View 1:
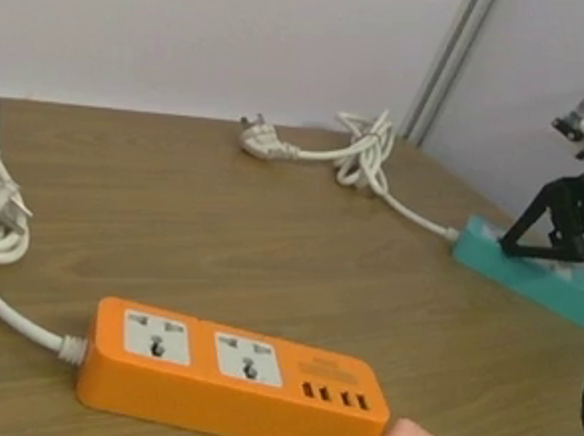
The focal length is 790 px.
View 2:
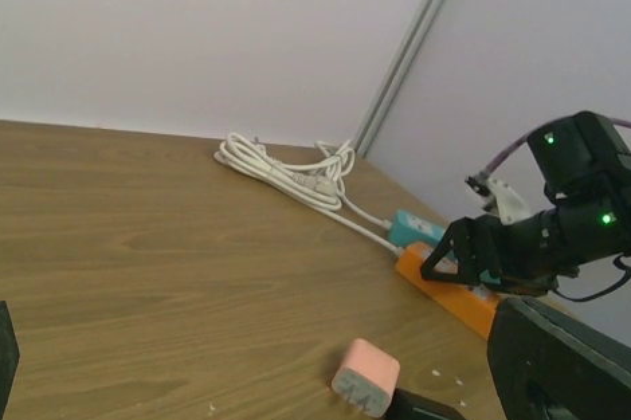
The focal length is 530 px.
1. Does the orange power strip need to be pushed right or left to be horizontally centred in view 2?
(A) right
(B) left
B
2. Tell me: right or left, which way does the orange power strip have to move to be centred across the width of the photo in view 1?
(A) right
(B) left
A
